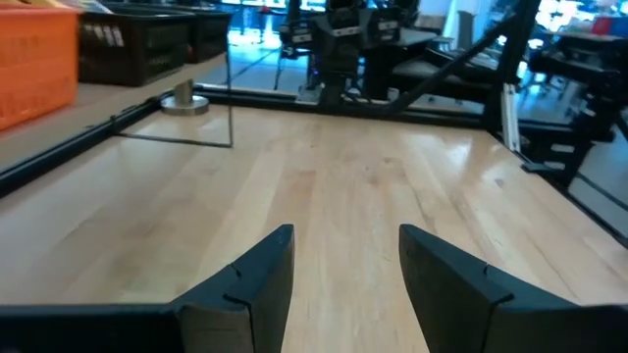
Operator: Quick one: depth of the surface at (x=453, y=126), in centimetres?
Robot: around 70.0 centimetres
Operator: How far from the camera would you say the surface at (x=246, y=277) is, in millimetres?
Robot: around 68 millimetres
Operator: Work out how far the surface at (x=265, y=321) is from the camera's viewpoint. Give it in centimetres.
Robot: around 6.9 centimetres
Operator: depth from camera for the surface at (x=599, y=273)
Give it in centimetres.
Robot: around 31.9 centimetres
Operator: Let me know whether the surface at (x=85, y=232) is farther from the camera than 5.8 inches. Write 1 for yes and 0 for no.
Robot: 1
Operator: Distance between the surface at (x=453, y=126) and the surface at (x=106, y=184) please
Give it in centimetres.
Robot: around 65.5 centimetres
